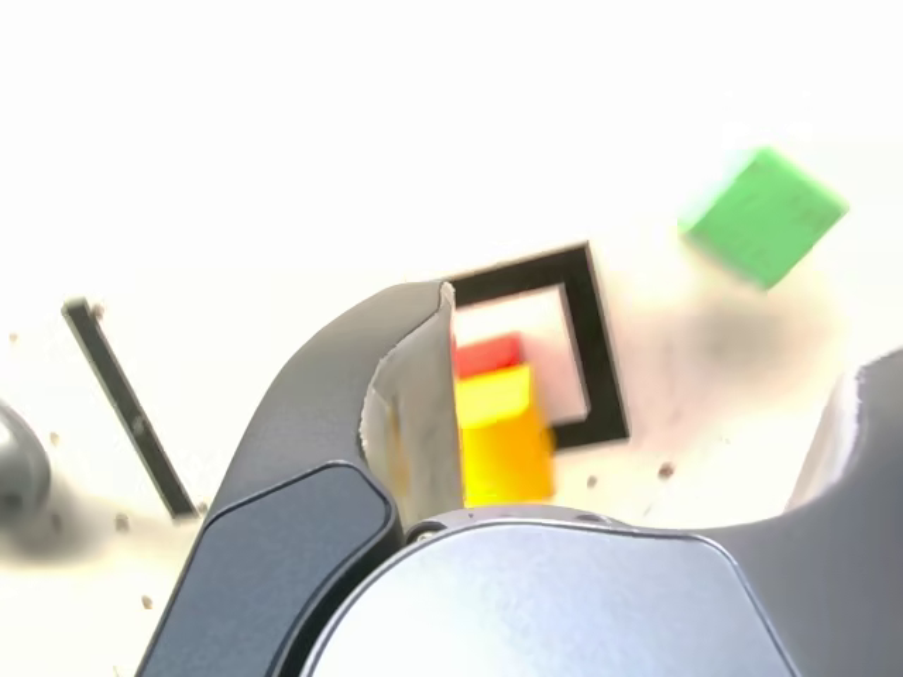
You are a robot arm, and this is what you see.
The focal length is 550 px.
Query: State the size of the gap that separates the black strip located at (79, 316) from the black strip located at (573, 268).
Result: 20.3 cm
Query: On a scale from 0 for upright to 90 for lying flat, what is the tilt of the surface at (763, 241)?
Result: 89°
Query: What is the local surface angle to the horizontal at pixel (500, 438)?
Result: 15°
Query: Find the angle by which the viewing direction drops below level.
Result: 68°
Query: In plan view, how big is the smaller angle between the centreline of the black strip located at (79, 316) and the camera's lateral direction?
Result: 72°
